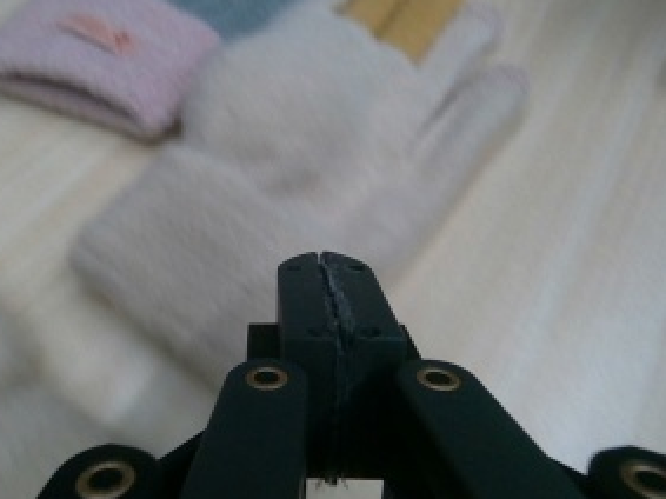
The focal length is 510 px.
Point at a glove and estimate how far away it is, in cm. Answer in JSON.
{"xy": [347, 125], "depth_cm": 19.0}
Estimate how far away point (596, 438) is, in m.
0.142
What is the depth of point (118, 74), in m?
0.173
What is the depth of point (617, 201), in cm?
18.0
